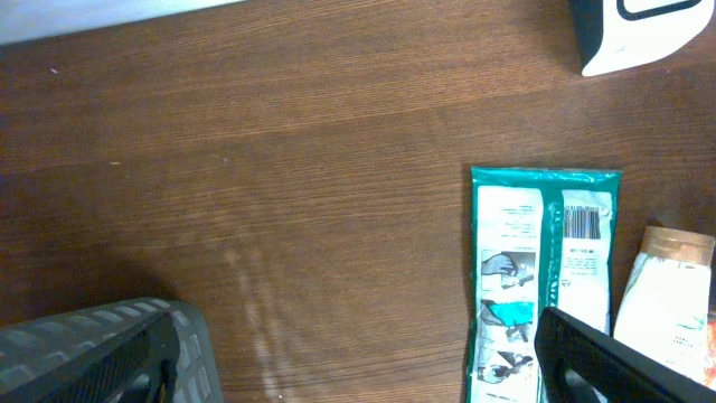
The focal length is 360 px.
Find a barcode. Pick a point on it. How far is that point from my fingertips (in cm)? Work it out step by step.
Where the fingertips would meet: pixel (356, 331), depth ~ 9.5 cm
Barcode: pixel (580, 216), depth ~ 34.5 cm
Ahead = object depth - fingertip depth = 34.5 - 9.5 = 25.0 cm
Right of the fingertips ~ 21.2 cm
Down from the fingertips ~ -2.0 cm
Distance = sqrt(ahead**2 + right**2 + down**2) = sqrt(25.0**2 + 21.2**2 + (-2.0)**2) = 32.8 cm
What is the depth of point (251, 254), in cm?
38.3
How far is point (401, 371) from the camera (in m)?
0.368
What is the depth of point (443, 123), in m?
0.374
